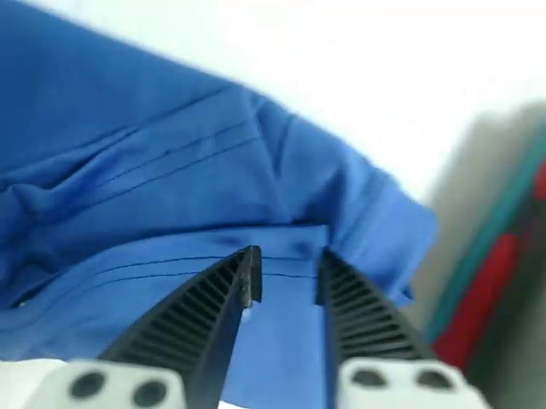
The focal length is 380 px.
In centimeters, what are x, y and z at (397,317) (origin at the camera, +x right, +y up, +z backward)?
(2.8, -2.7, -9.3)

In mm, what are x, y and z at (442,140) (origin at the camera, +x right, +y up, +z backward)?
(58, 23, -138)

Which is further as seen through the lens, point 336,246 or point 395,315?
point 336,246

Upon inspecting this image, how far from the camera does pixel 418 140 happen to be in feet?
0.453

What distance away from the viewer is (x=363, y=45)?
0.128 m

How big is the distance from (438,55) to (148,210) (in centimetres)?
11.4

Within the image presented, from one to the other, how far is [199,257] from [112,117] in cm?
5.7

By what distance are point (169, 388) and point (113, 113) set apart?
0.313ft

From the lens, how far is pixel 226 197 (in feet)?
0.443

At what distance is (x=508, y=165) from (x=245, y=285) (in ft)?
0.342

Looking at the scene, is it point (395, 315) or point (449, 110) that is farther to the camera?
point (449, 110)

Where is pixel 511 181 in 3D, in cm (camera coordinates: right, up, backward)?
(8.5, 0.8, -14.3)

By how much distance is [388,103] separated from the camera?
13.4 cm

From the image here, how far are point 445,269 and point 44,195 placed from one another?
0.152 meters

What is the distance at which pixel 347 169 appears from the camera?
0.406 ft

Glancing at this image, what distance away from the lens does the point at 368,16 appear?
125mm

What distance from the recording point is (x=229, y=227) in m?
0.138

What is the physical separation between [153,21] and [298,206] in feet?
0.253

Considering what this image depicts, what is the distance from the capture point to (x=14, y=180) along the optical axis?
13.6cm

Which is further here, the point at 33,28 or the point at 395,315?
the point at 33,28

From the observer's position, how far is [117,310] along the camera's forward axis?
0.472ft
